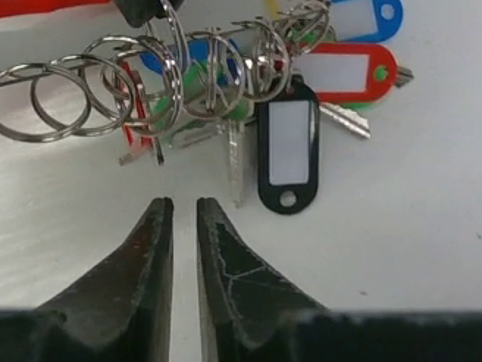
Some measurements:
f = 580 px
<question>Which way, and how far, should the hand shift sideways to be centered on the small silver key at pixel column 350, row 119?</question>
<answer>Right 2.4 inches</answer>
<question>Measure the sideways offset of the black tag at pixel column 288, row 119 from the jaws.</question>
<answer>Right 1.4 inches</answer>
<question>How far is it, along the gripper's heading, from the fingertips to the black tag at pixel column 288, row 119?</question>
<answer>About 2.2 inches</answer>
